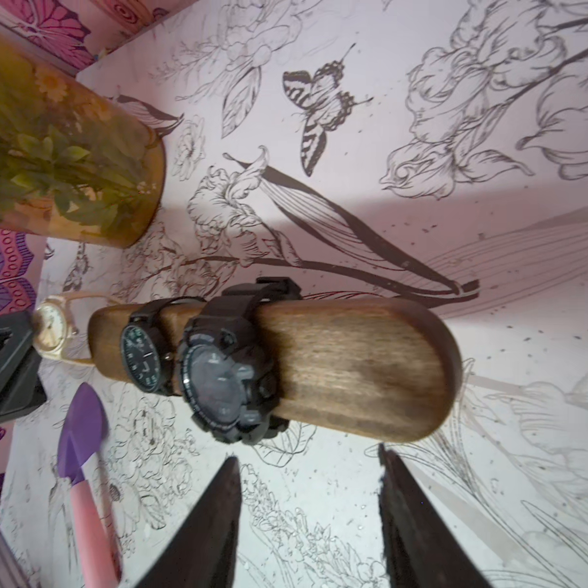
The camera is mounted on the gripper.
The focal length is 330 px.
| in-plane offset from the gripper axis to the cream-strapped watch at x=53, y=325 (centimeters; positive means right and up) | [-17.0, -3.0] |
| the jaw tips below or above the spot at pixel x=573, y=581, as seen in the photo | above |
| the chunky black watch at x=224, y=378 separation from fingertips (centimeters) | 6.0 |
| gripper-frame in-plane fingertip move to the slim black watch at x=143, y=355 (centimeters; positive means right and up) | [-9.4, -2.6] |
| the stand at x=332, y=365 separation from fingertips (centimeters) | 4.2 |
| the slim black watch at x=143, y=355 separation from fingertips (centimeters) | 13.0 |
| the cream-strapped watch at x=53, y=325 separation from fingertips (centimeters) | 21.0 |
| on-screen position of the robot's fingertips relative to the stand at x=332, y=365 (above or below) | below |
